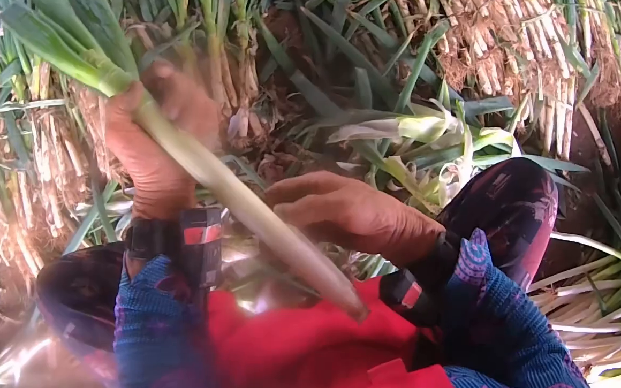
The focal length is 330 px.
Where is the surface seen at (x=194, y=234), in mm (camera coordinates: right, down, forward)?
(-90, 31, 244)

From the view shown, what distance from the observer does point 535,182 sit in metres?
0.362

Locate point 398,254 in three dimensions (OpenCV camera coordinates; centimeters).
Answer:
(8.1, 5.4, 29.2)

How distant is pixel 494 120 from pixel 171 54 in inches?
34.11

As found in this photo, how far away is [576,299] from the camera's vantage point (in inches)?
27.89

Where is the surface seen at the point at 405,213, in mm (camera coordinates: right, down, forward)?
(89, 16, 299)

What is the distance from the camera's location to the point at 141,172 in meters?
0.245

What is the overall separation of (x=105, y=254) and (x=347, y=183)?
0.318m

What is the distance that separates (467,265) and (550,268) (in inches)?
31.29

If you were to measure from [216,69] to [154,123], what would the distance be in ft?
1.735

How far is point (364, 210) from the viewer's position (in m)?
0.275

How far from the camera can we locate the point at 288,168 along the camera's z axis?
0.783m

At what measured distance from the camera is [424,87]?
787 millimetres

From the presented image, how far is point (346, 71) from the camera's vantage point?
2.830 ft

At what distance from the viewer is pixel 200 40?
0.729m

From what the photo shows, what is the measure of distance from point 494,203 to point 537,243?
0.085m

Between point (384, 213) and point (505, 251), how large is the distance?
0.686ft

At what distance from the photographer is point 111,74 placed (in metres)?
0.238
